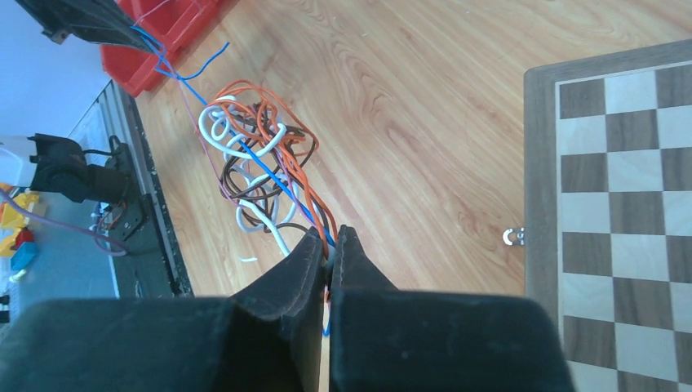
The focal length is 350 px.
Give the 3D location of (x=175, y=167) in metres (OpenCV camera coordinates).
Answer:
(-0.281, -0.044, 0.588)

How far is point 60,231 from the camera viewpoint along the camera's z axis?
0.745 m

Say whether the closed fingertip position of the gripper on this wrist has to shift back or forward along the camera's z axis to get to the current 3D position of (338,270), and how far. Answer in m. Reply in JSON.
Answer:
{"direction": "back", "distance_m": 0.054}

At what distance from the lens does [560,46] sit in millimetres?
319

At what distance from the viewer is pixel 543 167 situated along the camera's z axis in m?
0.284

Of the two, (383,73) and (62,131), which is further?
(62,131)

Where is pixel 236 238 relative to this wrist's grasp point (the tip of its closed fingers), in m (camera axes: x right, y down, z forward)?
(-0.140, 0.042, 0.330)

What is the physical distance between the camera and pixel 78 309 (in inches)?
1.31

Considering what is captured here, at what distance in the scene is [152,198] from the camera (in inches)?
23.84

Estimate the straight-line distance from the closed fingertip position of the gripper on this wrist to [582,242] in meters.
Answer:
0.215

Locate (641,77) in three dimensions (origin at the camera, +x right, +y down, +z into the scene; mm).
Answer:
(226, -88, 261)

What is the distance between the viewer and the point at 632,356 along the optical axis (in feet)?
0.757

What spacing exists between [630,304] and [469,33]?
0.284 meters

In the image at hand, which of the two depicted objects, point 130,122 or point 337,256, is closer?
point 337,256

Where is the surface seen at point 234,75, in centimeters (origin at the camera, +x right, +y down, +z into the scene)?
(-17.3, -19.0, 56.1)

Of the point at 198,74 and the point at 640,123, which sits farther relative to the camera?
the point at 198,74

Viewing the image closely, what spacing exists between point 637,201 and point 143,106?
77.5 cm

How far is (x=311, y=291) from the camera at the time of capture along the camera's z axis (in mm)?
84

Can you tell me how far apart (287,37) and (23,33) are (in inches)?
21.42

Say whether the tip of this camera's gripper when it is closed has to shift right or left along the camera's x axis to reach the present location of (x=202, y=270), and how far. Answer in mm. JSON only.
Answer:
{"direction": "left", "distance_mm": 194}

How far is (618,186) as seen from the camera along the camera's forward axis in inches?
10.00

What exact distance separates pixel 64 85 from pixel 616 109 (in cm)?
96.5

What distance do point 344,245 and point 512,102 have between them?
0.287 m

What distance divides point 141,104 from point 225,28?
0.246 metres

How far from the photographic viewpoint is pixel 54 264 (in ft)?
2.386

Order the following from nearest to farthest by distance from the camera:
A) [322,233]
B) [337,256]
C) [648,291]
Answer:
[337,256], [322,233], [648,291]

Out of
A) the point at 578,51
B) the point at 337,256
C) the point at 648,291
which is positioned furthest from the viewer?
the point at 578,51
